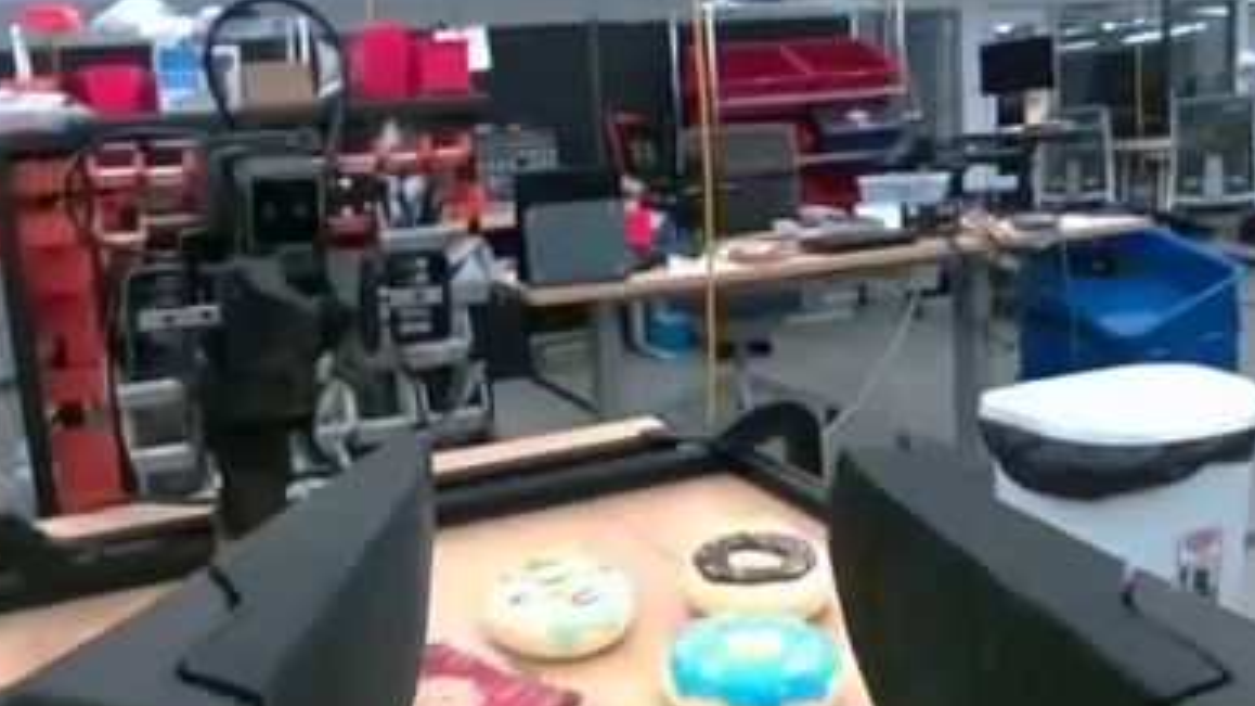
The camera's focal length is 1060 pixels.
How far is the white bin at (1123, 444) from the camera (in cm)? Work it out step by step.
Real span: about 40.3 cm
Edges: (989, 451), (1250, 490)
Apparent span = sqrt((1250 - 989)^2 + (490 - 451)^2) = 264 px
Depth = focal length * real span / apparent span = 1060 * 40.3 / 264 = 161.8 cm
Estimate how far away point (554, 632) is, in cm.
55.7
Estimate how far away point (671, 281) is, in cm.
241.8
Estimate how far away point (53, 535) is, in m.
0.71
